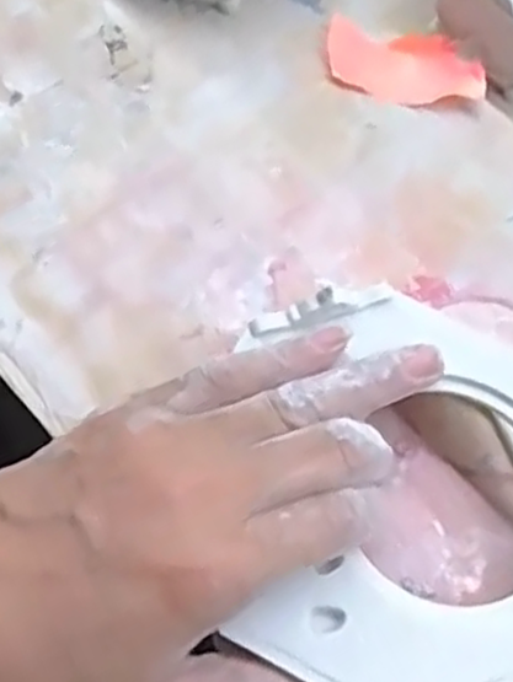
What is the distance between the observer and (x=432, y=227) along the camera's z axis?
1.107 ft

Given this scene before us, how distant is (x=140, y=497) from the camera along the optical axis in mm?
226

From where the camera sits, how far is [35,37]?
36.3cm

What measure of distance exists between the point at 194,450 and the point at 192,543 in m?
0.025

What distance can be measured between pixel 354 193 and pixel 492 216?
5.3 centimetres

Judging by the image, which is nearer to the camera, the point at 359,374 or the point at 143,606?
the point at 143,606

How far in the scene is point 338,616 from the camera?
0.246m

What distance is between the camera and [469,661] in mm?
243

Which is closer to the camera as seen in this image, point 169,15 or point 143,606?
point 143,606

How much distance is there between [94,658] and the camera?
0.730 ft

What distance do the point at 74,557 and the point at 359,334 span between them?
0.357 feet

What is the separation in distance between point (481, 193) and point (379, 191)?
0.040 meters

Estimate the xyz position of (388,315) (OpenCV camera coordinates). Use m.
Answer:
(0.041, -0.008, 0.281)

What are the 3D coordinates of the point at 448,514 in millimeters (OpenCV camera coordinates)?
(61, 55, 295)

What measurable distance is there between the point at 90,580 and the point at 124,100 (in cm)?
20.3

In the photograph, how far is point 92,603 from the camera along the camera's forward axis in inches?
8.66

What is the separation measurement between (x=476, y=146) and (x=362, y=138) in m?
0.045

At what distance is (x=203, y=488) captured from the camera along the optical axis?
22.7 cm

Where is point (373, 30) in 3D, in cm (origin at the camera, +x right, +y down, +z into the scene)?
(5.1, -13.6, 38.1)

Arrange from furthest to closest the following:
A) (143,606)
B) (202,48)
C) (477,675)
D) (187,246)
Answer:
(202,48) > (187,246) > (477,675) > (143,606)

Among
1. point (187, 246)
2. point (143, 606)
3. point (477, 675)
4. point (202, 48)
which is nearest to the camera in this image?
point (143, 606)

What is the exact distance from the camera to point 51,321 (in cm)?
30.9

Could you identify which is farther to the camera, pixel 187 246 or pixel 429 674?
pixel 187 246
